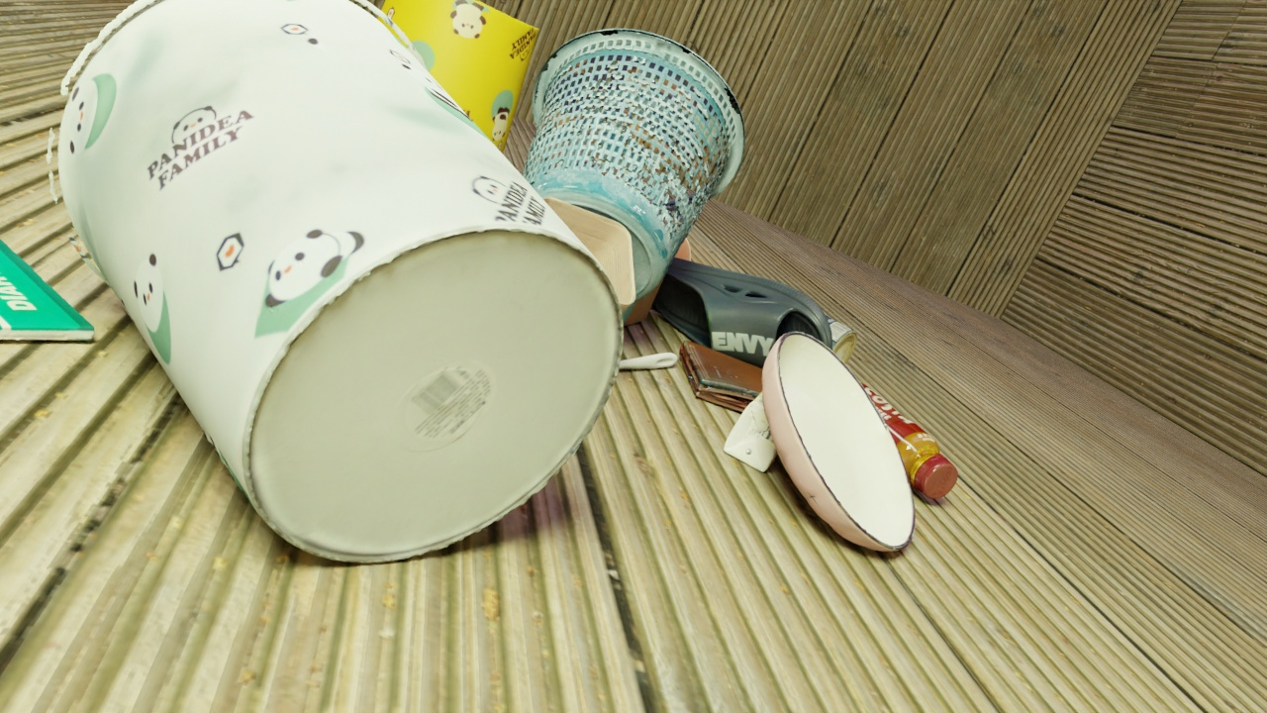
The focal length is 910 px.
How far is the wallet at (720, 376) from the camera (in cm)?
94.1
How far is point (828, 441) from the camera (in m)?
0.72
